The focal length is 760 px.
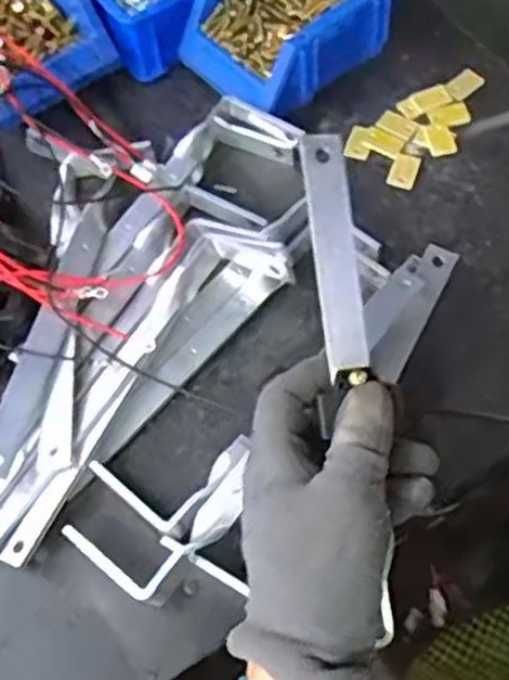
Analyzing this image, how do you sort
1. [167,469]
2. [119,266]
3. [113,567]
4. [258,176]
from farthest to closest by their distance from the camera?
[258,176], [119,266], [167,469], [113,567]

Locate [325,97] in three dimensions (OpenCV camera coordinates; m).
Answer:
(0.057, -0.193, 0.607)

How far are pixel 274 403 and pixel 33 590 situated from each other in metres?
0.204

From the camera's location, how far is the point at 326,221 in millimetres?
373

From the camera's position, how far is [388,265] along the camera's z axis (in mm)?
531

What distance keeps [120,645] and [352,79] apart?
1.482 ft

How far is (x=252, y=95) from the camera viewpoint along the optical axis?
0.567 meters

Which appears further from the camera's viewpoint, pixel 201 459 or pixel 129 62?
pixel 129 62

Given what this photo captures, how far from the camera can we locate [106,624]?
0.433 m

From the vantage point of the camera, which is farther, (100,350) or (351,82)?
(351,82)

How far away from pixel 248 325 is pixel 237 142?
15.6 centimetres

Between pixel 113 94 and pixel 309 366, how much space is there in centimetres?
36.7

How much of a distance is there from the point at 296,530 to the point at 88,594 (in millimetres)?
192

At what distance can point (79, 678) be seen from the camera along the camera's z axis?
418 mm

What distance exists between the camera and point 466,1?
187.4 cm

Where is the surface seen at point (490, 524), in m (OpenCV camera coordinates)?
(0.313, 0.245, 0.985)

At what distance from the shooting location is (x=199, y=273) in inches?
20.69

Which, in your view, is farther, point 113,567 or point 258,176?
point 258,176

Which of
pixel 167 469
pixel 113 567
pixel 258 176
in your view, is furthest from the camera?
pixel 258 176

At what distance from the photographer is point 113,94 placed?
630 mm

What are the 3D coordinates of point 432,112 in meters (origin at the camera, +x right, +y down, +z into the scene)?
(0.140, -0.178, 0.593)

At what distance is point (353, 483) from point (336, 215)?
136mm

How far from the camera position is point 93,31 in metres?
0.604
